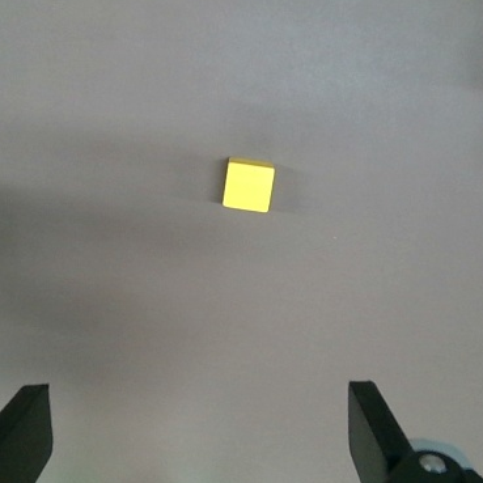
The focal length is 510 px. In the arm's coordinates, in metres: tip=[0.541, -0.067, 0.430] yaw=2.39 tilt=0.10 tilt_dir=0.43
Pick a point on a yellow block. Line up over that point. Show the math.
Yellow block: at (249, 182)
Spot straight below the gripper: (233, 188)
Gap right in the picture ≈ 0.017 m
Gap up in the picture ≈ 0.006 m
Picture right, in the arm's axes = (cos(yaw), sin(yaw)) = (cos(2.39), sin(2.39)) = (-0.731, 0.683)
Picture up, in the arm's axes = (-sin(yaw), cos(yaw)) = (-0.683, -0.731)
Move = gap right × picture right + gap up × picture up = 0.017 × (-0.731, 0.683) + 0.006 × (-0.683, -0.731) = (-0.017, 0.007) m
New position = tip + move = (0.541, -0.067) + (-0.017, 0.007) = (0.524, -0.060) m
Length of the move = √((-0.017)² + 0.007²) = 0.018 m
Lined up before moving (within 0.02 m)? 0.018 < 0.02, so yes
